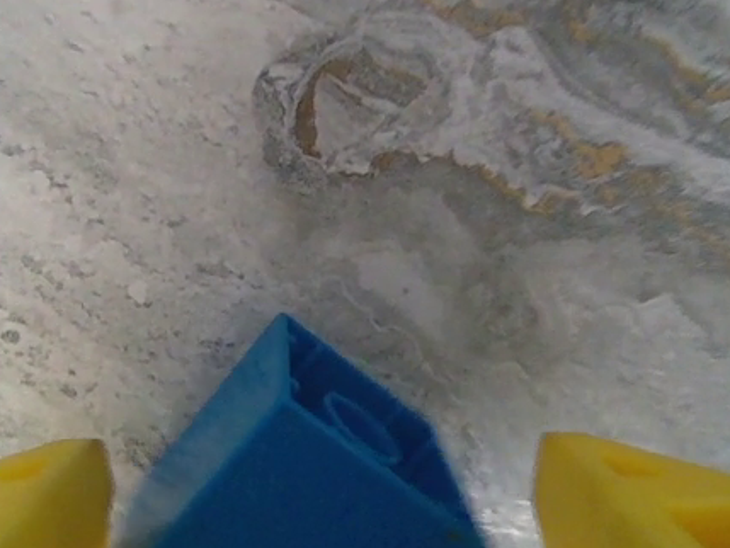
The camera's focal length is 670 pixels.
- please estimate depth for the point at 667,162
1. 10.5 cm
2. 20.0 cm
3. 38.1 cm
4. 5.5 cm
- 1
- If you measured straight from the point at 303,322 to the point at 334,7 with a ruler, what would you get?
1. 7.6 cm
2. 4.7 cm
- 2
- Please report the distance between the lens and the point at 456,412.
1. 2.3 cm
2. 5.1 cm
3. 11.1 cm
- 3
- What distance is the point at 519,462 from the camera at?
1. 76.0 cm
2. 40.5 cm
3. 21.5 cm
4. 11.5 cm
- 4
- Based on this photo, what's the distance between the point at 519,462 and the point at 97,545?
1. 12.4 cm
2. 6.6 cm
3. 23.3 cm
4. 3.5 cm
- 2
